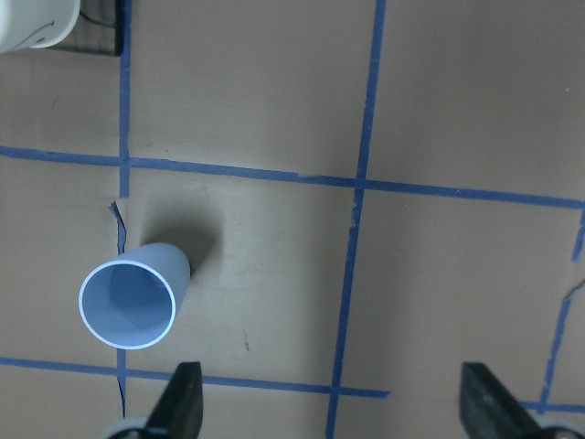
Along the viewing direction, how far away is pixel (47, 197)? Answer in cm. Round it. 44
What depth would a depth sensor at the camera report for pixel (510, 44)? Answer in cm. Round it. 41
Compute the depth of pixel (116, 214) in camera coordinates. Answer in cm. Round it. 44
I want to know how far pixel (420, 379) is from the camera. Answer in cm. Round it. 48
From this vantage point, how far off is pixel (499, 247)? Answer in cm. Round it. 45
Give the depth of pixel (140, 278) relative to the camera. Answer in cm. Round it. 44
How far is pixel (551, 230) from me, looking through this camera? Answer in cm. Round it. 45
